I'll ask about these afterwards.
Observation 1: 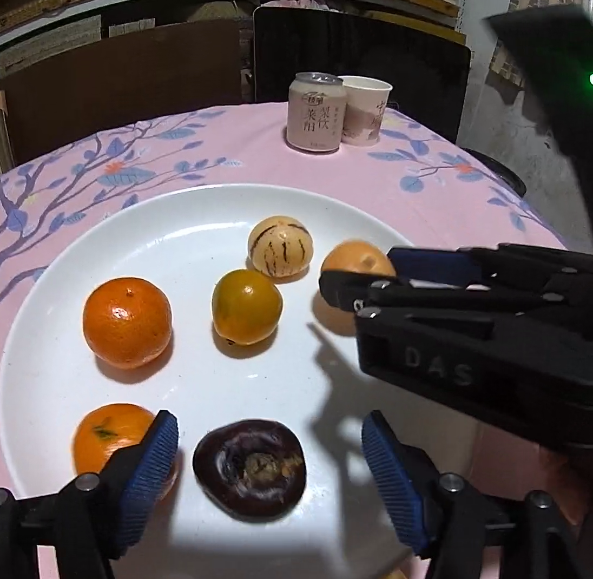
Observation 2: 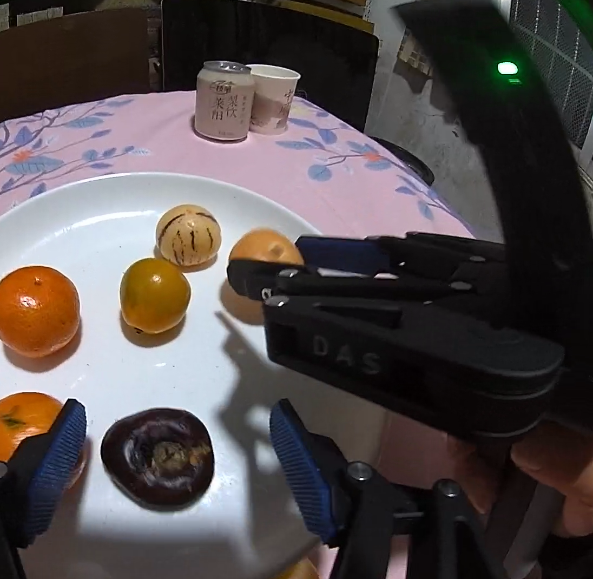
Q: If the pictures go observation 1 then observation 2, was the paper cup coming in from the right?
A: yes
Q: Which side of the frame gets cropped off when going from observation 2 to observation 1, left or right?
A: right
